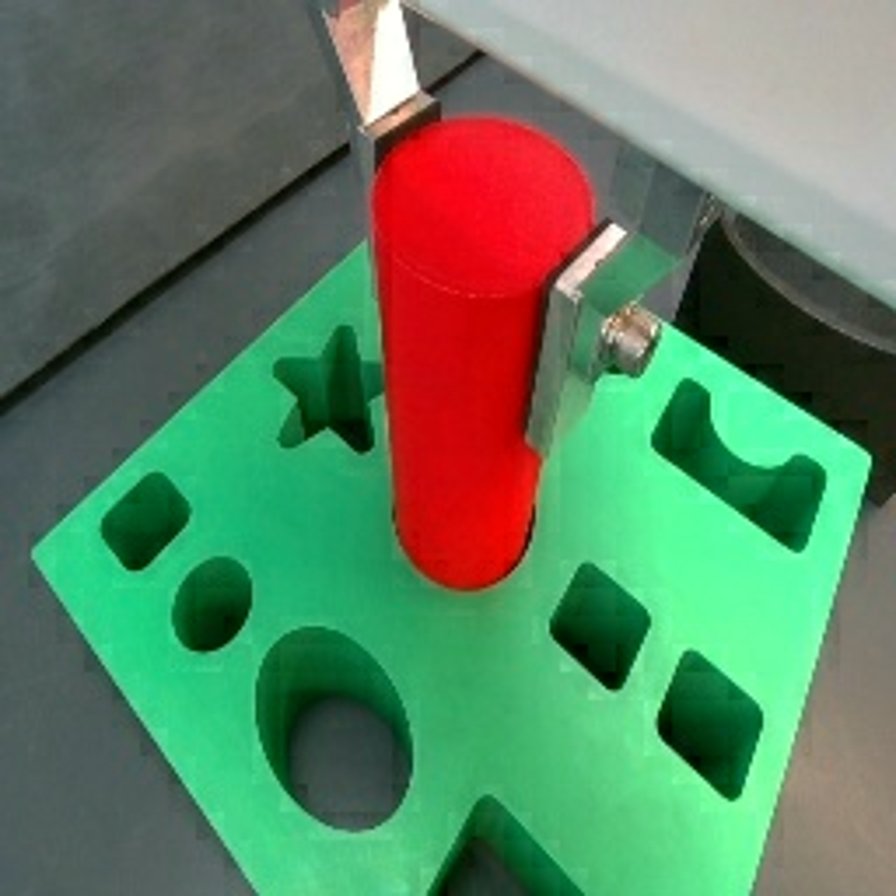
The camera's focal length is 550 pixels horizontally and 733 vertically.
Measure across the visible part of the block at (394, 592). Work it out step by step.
True size ≈ 25.3 cm
Edge pixels: (79, 510), (803, 699)
Apparent size = sqrt((803 - 79)^2 + (699 - 510)^2) = 748 px
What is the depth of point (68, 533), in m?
0.197
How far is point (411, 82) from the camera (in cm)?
13.4
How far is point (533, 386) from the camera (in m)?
0.131
